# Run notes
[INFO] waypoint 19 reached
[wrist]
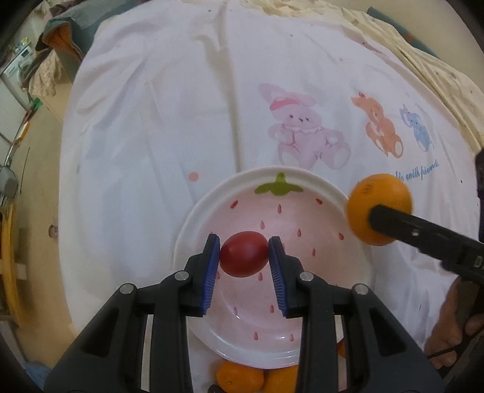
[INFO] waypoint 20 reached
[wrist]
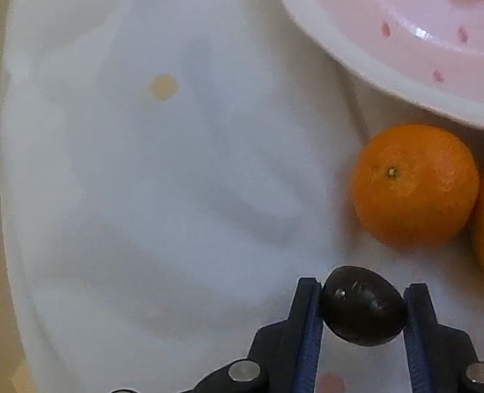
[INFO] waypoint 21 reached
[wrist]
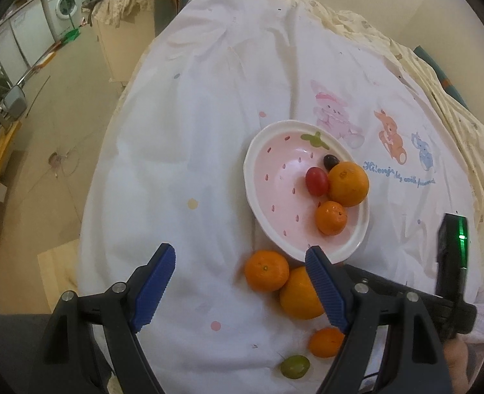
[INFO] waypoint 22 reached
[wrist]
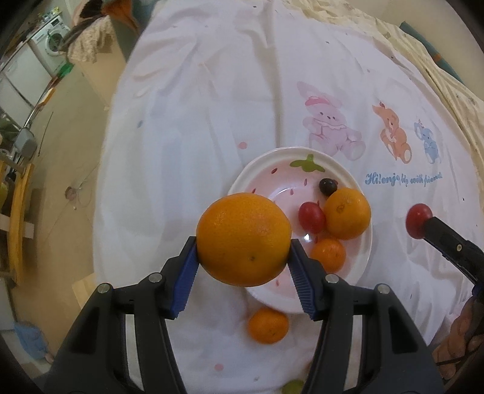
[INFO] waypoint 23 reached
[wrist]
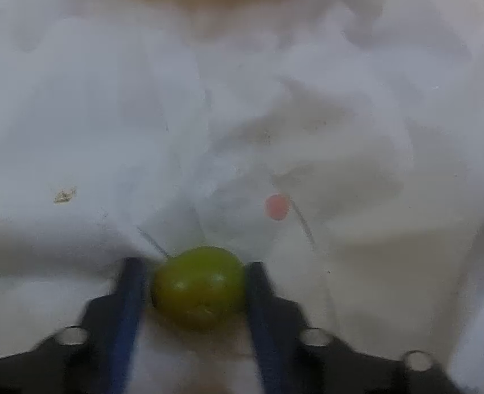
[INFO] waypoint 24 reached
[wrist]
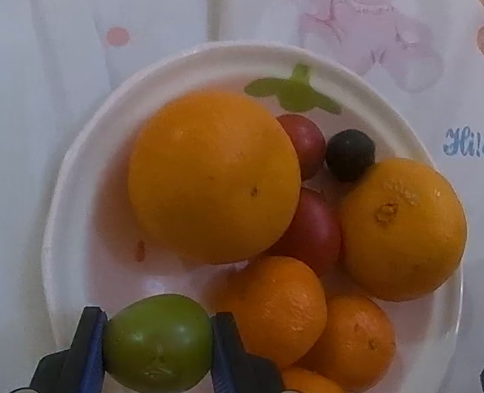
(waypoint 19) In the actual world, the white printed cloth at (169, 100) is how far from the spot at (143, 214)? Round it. About 15 cm.
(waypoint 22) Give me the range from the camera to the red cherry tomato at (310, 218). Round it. About 20 cm.
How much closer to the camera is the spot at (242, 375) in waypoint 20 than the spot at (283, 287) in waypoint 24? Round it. 6 cm.
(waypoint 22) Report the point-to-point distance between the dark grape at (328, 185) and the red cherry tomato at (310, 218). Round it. About 6 cm.
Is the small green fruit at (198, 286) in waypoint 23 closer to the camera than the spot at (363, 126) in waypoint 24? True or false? True.
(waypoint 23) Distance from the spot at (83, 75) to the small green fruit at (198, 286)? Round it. About 10 cm.
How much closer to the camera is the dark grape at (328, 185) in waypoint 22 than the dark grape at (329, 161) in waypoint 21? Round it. 5 cm.
